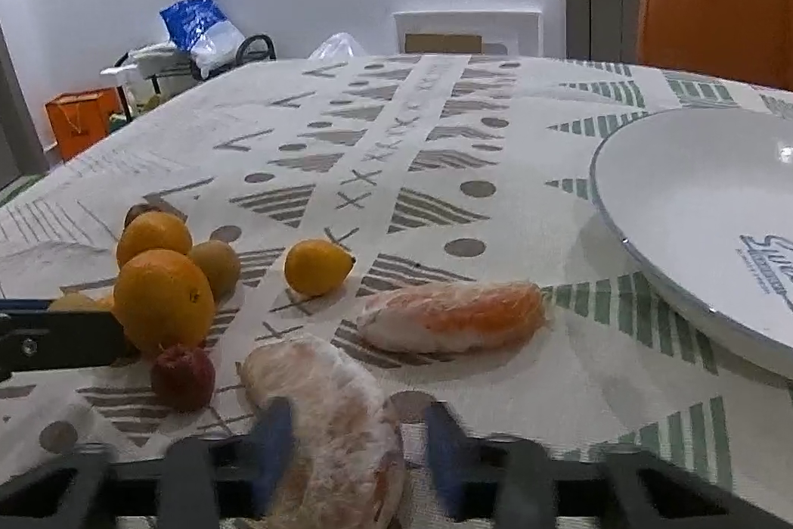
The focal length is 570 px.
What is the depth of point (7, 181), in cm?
241.4
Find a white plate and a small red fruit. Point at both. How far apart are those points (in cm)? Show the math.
White plate: at (787, 239), depth ~ 21.4 cm
Small red fruit: at (182, 372), depth ~ 19.0 cm
Offset in the image plane ~ 27.4 cm
Depth offset = 21.4 - 19.0 = 2.4 cm
Total distance = sqrt(offset in the image plane**2 + depth offset**2) = sqrt(27.4**2 + 2.4**2) = 27.5 cm
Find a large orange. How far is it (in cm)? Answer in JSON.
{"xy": [157, 229], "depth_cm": 24.4}
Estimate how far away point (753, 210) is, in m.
0.235
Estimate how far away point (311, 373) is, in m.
0.148
